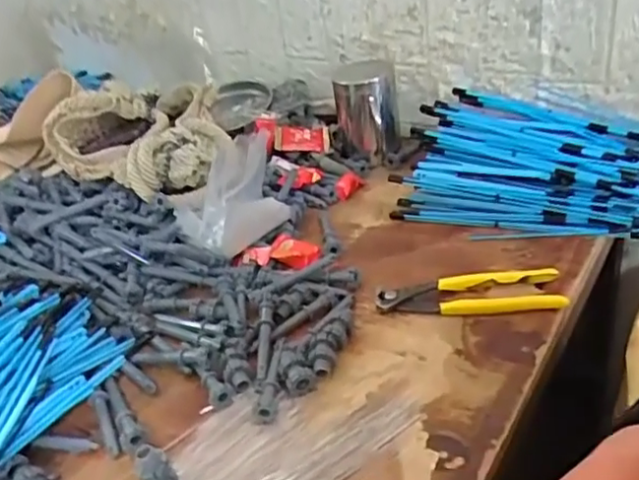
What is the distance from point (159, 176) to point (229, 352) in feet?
0.872

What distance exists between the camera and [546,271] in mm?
568

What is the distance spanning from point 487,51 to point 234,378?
0.515m

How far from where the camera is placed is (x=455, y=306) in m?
0.552

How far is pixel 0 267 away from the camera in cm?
66.1

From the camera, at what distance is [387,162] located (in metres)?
0.810

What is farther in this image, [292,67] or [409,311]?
[292,67]

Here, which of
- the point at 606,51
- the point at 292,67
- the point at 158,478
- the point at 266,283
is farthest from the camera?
the point at 292,67

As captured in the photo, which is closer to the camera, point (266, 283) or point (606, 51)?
point (266, 283)

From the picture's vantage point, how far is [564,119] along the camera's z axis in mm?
728

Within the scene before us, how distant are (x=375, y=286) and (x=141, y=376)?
23.2 centimetres

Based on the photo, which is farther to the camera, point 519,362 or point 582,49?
point 582,49

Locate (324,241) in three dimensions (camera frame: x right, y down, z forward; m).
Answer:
(0.005, 0.002, 0.682)

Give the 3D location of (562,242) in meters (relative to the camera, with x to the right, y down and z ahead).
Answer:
(0.242, 0.003, 0.614)

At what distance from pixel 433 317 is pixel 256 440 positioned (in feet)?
0.629

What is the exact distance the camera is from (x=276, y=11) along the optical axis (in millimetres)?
911

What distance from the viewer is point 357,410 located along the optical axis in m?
0.482

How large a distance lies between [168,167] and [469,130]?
35.3 centimetres

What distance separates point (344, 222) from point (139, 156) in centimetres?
24.3

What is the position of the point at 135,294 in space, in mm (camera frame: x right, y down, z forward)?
(-190, 56, 645)

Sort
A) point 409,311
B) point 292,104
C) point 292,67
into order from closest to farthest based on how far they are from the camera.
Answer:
point 409,311
point 292,104
point 292,67

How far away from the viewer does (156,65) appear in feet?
3.709

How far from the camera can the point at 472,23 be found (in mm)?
761
